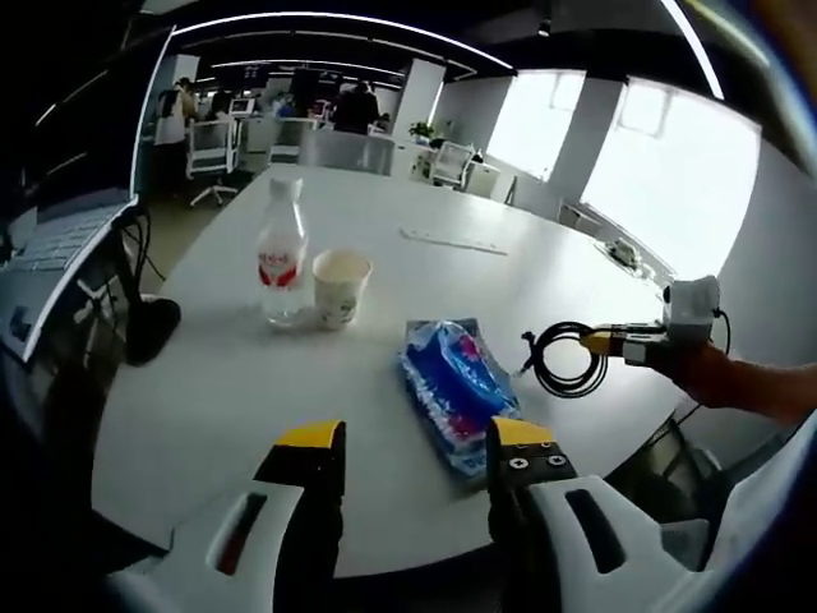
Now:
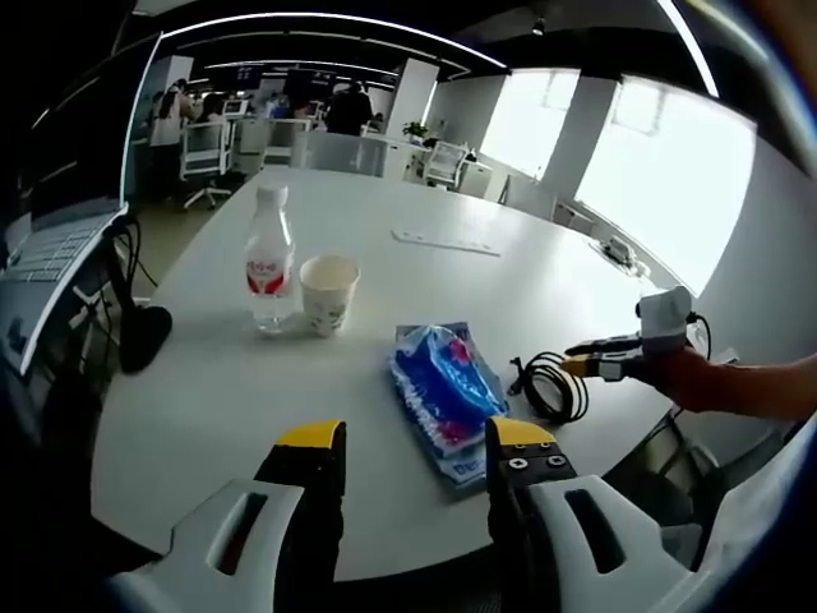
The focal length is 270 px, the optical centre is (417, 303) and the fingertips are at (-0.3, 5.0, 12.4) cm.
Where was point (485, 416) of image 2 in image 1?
[492, 413]
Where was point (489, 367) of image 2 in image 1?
[498, 363]
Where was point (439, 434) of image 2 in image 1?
[449, 428]
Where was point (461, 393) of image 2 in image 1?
[471, 388]
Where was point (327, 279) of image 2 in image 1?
[340, 271]
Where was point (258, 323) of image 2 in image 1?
[268, 316]
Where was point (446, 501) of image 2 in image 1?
[454, 496]
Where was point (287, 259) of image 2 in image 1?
[300, 252]
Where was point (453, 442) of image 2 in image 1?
[464, 436]
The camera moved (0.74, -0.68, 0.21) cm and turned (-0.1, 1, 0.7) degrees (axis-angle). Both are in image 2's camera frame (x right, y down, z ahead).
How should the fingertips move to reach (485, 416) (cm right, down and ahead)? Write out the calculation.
In image 1: (492, 413)
Lens distortion: small
Without the rotation = (492, 413) rotated by (0.1, -1, -0.7) degrees = (488, 411)
Shift in y = 411 − 416 = -5 px, too small to triangulate
Depth ≈ 23.8 cm
Right of the camera ≈ 6.6 cm
Down from the camera ≈ 10.9 cm
Offset = (right, down, depth) − fingertips = (6.6, 10.9, 23.8) − (-0.3, 5.0, 12.4) = (6.9, 5.9, 11.4) cm
Between the fingers? no
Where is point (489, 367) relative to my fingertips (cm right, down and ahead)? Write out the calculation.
In image 1: (498, 363)
Lens distortion: small
Without the rotation = (498, 363) rotated by (0.1, -1, -0.7) degrees = (494, 361)
Shift in y = 361 − 367 = -6 px, too small to triangulate
Depth ≈ 34.4 cm
Right of the camera ≈ 9.7 cm
Down from the camera ≈ 8.4 cm
Offset = (right, down, depth) − fingertips = (9.7, 8.4, 34.4) − (-0.3, 5.0, 12.4) = (10.0, 3.4, 22.0) cm
Between the fingers? no
